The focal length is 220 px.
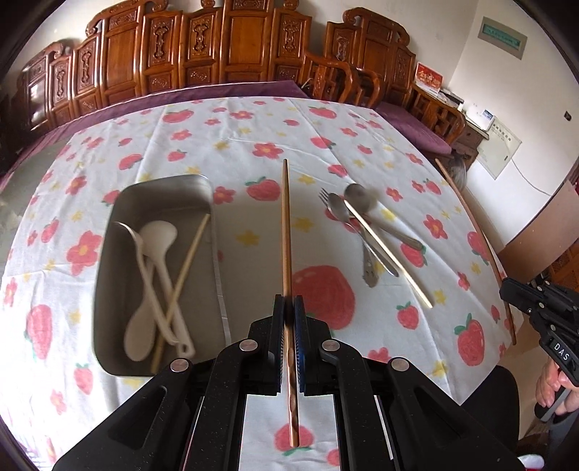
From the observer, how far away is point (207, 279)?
223 millimetres

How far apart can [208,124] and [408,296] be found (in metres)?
0.485

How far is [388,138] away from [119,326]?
0.676 meters

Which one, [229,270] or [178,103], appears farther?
[178,103]

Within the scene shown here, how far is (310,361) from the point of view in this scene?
0.071 m

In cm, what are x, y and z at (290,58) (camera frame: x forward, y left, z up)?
(90.1, -0.7, 103.2)

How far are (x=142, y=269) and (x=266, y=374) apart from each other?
0.181m

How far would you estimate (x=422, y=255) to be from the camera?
295mm

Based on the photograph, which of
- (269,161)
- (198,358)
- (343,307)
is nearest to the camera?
(198,358)

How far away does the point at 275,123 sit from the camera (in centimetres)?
44.3

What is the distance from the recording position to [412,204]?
1.184ft

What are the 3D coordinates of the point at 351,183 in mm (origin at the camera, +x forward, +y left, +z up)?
(357, -106, 107)

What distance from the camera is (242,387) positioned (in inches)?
2.40

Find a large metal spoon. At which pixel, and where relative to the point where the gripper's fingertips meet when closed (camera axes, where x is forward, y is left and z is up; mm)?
(358, 195), offset (187, -104, 111)

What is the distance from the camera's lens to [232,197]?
0.294m

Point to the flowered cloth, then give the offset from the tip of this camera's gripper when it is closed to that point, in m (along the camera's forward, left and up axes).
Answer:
(253, 152), offset (0.232, 0.063, 0.199)

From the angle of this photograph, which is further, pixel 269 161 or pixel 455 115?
pixel 455 115

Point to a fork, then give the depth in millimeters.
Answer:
(366, 249), 281 millimeters

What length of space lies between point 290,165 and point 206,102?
14.38 inches

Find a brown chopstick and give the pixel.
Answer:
(286, 232)

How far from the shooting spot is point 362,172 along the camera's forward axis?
384mm

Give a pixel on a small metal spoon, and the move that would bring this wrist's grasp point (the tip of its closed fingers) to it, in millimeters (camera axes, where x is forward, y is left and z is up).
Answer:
[338, 208], offset (168, -68, 87)
